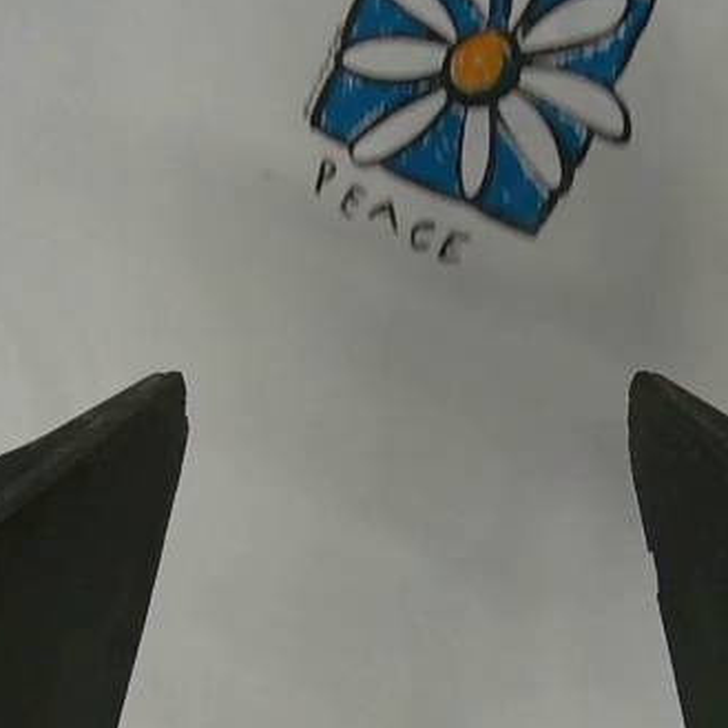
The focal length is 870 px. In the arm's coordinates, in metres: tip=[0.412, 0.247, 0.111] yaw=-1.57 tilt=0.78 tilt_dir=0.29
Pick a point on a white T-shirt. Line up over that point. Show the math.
White T-shirt: at (408, 96)
Spot straight below the gripper: (500, 310)
Error right in the image ≈ -0.025 m
Error up in the image ≈ 0.058 m
Image right, in the arm's axes = (cos(yaw), sin(yaw)) = (cos(-1.57), sin(-1.57)) = (0.001, -1.000)
Image up, in the arm's axes = (-sin(yaw), cos(yaw)) = (1.000, 0.001)
Move = error right × image right + error up × image up = -0.025 × (0.001, -1.000) + 0.058 × (1.000, 0.001) = (0.058, 0.025) m
Target = tip + move = (0.412, 0.247) + (0.058, 0.025) = (0.470, 0.272) m
Distance to move = √(0.058² + 0.025²) = 0.063 m
Lined up already (within 0.02 m)? 0.063 ≥ 0.02, so no
